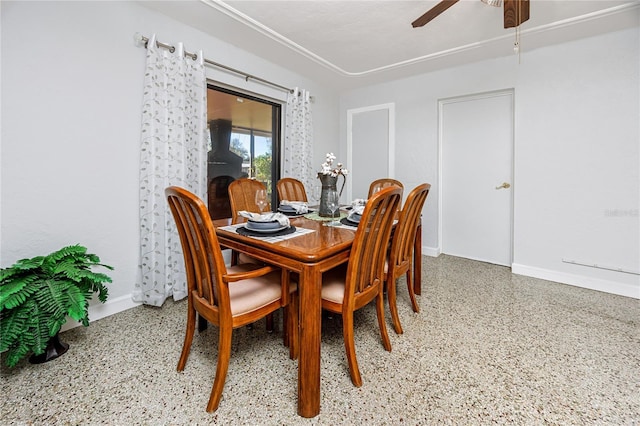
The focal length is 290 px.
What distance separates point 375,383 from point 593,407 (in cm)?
102

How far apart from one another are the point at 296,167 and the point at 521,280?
285 cm

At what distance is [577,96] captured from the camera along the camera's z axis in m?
2.81

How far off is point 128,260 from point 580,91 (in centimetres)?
441

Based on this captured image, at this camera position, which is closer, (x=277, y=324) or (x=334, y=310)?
(x=334, y=310)

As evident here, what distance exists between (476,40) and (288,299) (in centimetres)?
311

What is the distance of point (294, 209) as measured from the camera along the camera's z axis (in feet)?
7.79

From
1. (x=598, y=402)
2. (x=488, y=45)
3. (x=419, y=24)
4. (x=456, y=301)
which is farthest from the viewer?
(x=488, y=45)

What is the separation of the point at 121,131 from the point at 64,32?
2.21 feet

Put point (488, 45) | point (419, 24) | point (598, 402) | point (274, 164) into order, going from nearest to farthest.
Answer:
point (598, 402) → point (419, 24) → point (488, 45) → point (274, 164)

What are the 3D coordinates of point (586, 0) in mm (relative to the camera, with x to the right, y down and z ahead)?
(2058, -1641, 2219)

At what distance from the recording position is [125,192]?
2295 mm

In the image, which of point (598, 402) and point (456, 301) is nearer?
point (598, 402)

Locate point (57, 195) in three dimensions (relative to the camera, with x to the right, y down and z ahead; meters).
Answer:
(-1.78, -0.12, 1.95)

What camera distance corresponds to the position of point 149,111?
2291mm

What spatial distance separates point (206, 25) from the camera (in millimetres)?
2604

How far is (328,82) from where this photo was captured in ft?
13.7

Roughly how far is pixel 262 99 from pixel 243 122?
40 centimetres

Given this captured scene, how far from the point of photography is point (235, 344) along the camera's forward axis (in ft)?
6.12

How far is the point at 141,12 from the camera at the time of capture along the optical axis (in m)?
2.29

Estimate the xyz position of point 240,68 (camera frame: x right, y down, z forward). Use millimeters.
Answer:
(-858, -1559, 3100)

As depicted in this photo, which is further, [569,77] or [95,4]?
[569,77]

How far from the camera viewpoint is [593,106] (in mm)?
2740
